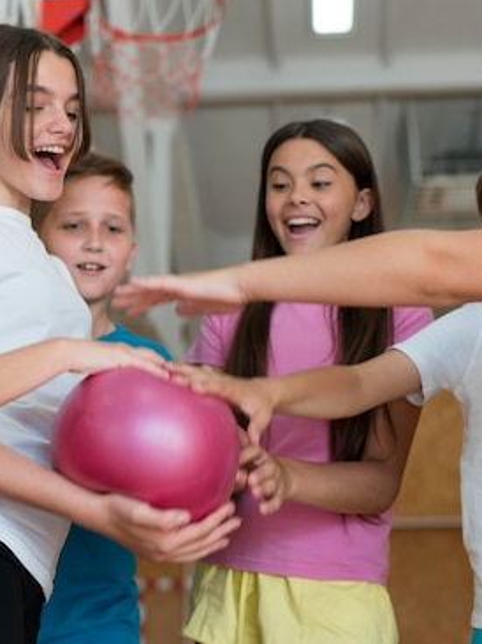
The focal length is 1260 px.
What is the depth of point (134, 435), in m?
1.670
